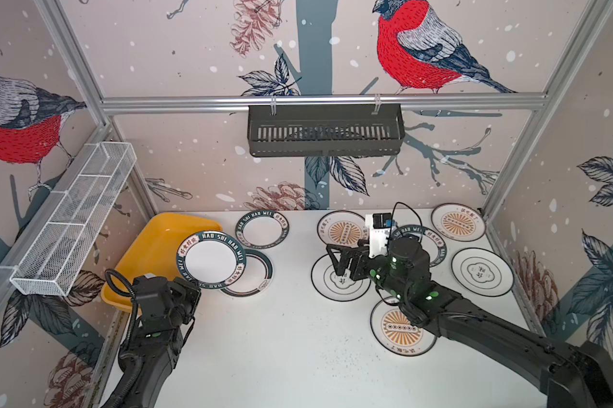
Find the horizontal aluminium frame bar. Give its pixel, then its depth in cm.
(111, 104), 94.2 cm
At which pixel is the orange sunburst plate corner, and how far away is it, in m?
(456, 222), 1.189 m
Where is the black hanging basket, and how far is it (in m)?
(328, 130), 1.070 m
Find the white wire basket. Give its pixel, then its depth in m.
(55, 259), 0.716 m
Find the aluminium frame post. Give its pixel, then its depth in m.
(75, 54), 0.827 m
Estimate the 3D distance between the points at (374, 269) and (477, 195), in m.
0.72
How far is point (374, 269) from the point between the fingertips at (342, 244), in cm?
12.7
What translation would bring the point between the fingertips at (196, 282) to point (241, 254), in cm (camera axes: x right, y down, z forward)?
10.1, -6.8, 7.7
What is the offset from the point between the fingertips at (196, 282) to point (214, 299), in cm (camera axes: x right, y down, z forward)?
1.2, 6.4, 13.6
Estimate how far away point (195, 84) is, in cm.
92.3
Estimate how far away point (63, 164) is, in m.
0.85
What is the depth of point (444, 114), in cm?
99.3
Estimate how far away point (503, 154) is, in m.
1.08
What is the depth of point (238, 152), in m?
1.09
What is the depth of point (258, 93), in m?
0.95
